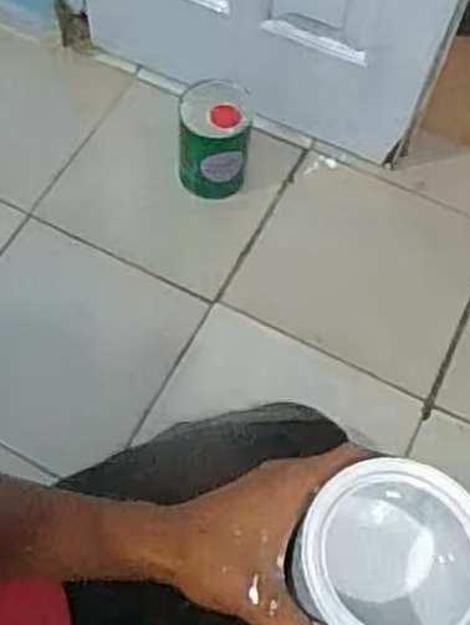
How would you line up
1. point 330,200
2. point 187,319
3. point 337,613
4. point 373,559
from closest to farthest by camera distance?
point 337,613
point 373,559
point 187,319
point 330,200

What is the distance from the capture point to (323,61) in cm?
106.5

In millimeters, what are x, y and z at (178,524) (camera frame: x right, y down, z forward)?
(-34, 128, 469)

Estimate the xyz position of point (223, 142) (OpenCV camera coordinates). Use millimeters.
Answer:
(-16, -228, 1027)

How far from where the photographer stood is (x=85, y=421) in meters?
0.973

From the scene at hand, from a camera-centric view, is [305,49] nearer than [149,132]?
Yes

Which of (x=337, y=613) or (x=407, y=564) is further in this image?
(x=407, y=564)

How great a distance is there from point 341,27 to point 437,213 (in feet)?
0.975

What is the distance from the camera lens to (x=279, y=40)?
1.071 m

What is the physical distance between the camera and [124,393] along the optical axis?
0.994 m

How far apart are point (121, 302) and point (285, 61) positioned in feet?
1.367

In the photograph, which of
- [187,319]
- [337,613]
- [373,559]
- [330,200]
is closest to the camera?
[337,613]

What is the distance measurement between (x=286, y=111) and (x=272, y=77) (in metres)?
0.057

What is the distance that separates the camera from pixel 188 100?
1.028m

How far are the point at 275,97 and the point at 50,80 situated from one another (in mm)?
368

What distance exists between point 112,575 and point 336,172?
0.817 meters

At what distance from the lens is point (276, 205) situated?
1.130 m

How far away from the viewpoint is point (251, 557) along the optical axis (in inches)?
17.50

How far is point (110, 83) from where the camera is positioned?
3.984ft

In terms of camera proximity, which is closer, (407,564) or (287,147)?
(407,564)

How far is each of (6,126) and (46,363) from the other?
41.4cm

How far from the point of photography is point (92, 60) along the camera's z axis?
1234 millimetres

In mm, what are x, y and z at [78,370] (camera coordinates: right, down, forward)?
(-205, 77, 1005)
